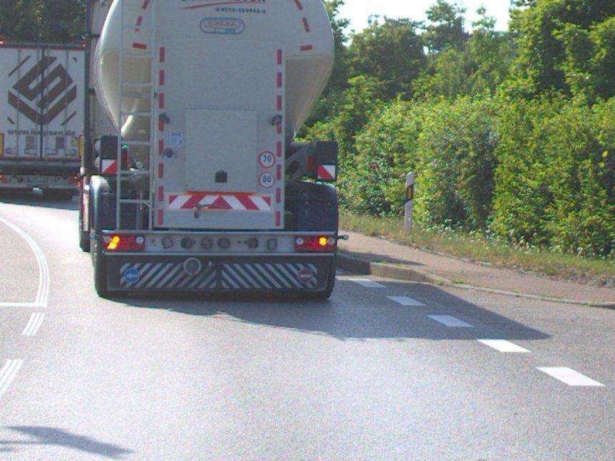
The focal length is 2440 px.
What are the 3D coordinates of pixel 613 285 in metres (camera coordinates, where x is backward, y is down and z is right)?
(-28.13, 0.63, 3.54)

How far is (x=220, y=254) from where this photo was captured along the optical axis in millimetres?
24842

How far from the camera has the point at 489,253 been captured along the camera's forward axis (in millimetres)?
32765

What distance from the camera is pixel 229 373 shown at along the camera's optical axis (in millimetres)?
17266

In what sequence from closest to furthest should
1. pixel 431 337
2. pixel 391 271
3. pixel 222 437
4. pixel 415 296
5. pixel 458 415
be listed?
pixel 222 437
pixel 458 415
pixel 431 337
pixel 415 296
pixel 391 271

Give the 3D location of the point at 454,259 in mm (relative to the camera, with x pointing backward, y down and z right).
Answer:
(-32035, 386, 1923)

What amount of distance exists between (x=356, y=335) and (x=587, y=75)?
19323mm

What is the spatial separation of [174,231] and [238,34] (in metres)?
2.12

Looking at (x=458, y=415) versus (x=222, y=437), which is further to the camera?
(x=458, y=415)

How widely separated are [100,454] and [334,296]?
12.7m

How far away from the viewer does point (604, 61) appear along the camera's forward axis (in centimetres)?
3754

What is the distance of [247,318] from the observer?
2280cm

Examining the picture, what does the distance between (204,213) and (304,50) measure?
78.3 inches

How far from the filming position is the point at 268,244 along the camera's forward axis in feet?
81.8

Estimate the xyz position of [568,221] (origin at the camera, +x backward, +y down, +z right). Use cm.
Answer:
(-3269, -11, 350)

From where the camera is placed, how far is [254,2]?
82.5 feet

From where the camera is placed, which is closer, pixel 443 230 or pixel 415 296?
pixel 415 296

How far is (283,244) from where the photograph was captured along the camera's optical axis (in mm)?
24881

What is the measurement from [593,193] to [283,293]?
23.7ft

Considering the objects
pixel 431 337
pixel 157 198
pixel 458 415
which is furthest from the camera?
pixel 157 198

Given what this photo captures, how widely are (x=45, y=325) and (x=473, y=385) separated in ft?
18.8

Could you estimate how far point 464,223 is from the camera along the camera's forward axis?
4010 cm

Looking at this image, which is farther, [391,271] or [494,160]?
[494,160]
